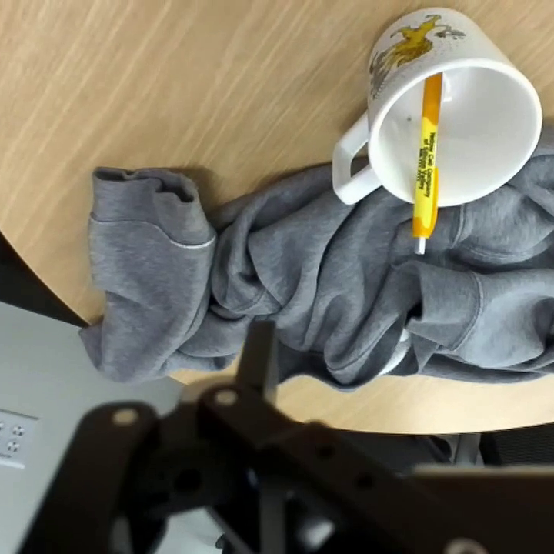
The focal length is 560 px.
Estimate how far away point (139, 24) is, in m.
0.336
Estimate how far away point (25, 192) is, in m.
0.422
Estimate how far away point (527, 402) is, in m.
0.703
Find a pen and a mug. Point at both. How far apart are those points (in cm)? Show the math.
Pen: pixel (426, 162), depth ≈ 31.3 cm
Mug: pixel (489, 127), depth ≈ 33.4 cm
Gap in the image plane ≈ 4.8 cm
Depth gap = 33.4 − 31.3 = 2.1 cm
Total distance = √(gap in the image plane² + depth gap²) = √(4.8² + 2.1²) = 5.2 cm
